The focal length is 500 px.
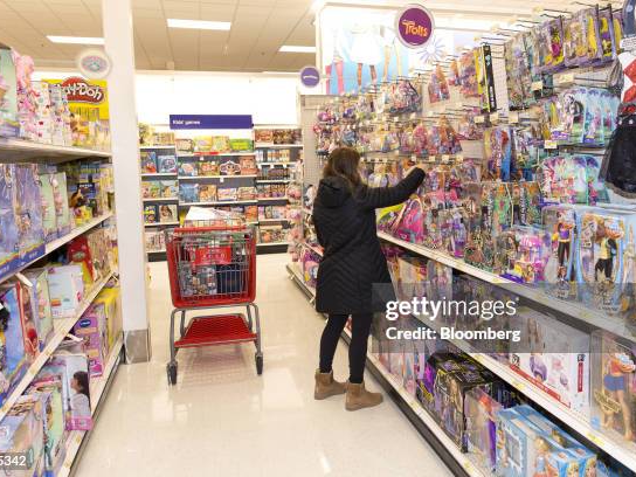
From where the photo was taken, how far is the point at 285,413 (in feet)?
10.3

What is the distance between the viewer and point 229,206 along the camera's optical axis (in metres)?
9.39

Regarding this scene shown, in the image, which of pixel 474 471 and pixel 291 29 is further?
pixel 291 29

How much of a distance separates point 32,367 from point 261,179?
7532mm

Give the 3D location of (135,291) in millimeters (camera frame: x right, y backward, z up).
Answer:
(-1453, -3950, -422)

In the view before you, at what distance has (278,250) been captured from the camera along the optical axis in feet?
30.4

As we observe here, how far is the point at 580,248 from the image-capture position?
5.38 feet

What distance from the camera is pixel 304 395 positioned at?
337cm

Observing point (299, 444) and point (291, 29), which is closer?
point (299, 444)

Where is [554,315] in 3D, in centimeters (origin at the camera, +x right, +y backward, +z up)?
(99, -213, -32)

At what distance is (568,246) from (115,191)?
3.22 metres

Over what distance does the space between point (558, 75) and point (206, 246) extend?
2517 millimetres

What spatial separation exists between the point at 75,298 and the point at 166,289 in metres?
3.76

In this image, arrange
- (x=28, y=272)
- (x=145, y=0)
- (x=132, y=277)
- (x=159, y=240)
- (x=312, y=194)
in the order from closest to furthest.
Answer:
(x=28, y=272) < (x=132, y=277) < (x=312, y=194) < (x=145, y=0) < (x=159, y=240)

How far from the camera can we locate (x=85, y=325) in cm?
317

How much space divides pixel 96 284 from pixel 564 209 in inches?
116

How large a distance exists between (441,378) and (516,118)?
1314mm

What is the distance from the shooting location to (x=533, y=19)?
2.06 metres

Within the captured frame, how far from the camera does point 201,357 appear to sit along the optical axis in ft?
13.5

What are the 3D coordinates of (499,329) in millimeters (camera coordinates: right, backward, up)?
(811, -2258, -405)

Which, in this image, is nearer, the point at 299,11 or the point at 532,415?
the point at 532,415

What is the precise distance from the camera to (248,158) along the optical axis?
30.2 ft

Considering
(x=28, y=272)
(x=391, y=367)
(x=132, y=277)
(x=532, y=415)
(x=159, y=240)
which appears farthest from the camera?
(x=159, y=240)
